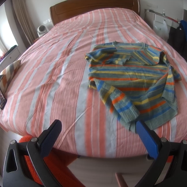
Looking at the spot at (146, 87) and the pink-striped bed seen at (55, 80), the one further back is the pink-striped bed seen at (55, 80).
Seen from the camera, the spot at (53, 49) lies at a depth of 20.3 in.
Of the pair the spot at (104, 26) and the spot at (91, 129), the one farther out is the spot at (104, 26).
